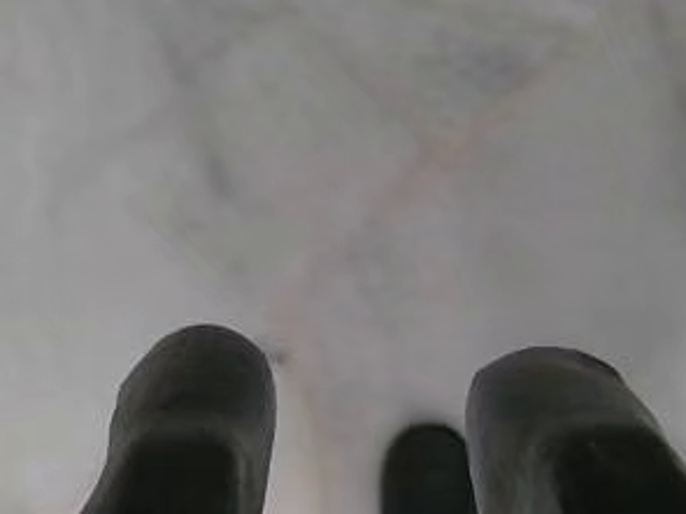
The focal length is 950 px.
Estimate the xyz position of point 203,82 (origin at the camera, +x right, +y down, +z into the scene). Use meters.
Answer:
(-0.097, -0.120, 0.669)

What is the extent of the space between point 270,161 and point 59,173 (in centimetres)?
14.8

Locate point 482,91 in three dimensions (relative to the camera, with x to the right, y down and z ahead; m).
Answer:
(0.096, -0.112, 0.672)

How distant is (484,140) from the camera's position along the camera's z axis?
0.67 meters

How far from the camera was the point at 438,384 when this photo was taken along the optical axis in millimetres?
652

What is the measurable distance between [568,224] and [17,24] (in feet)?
1.34

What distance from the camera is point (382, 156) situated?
665 mm

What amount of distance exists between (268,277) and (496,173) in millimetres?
173

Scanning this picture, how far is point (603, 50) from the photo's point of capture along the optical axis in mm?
677

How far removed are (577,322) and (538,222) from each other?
74mm

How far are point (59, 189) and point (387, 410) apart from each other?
275 millimetres

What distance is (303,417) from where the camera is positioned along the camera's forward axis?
64.8cm

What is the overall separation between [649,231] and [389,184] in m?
0.18

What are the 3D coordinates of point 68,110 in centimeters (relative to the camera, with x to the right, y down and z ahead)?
(-19.2, -10.1, 66.7)

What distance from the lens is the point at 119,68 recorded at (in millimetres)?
670

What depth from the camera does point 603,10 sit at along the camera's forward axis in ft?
2.23

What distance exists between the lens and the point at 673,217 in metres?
0.67

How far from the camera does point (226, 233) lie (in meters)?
0.66
